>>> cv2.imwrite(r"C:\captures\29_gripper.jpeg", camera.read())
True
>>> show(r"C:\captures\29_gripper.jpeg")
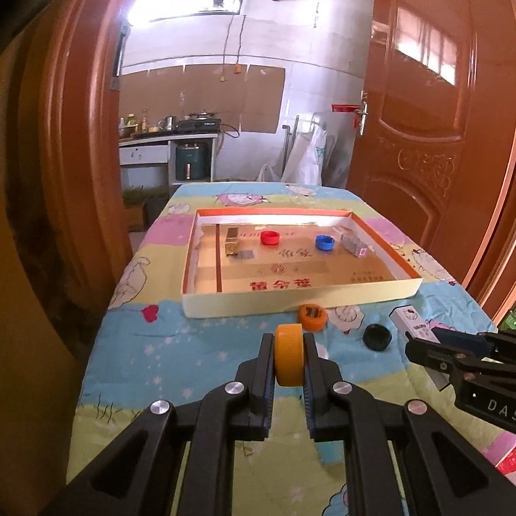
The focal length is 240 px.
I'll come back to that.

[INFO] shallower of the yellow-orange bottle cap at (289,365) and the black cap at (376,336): the yellow-orange bottle cap
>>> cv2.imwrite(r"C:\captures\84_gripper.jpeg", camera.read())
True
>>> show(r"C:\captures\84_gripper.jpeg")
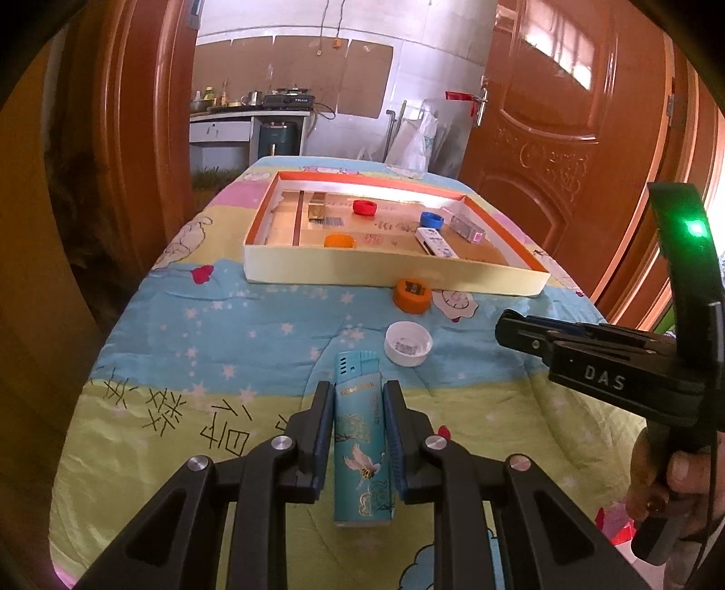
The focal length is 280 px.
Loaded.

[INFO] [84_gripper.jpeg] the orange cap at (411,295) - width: 30 millimetres
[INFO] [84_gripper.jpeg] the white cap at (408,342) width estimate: 30 millimetres
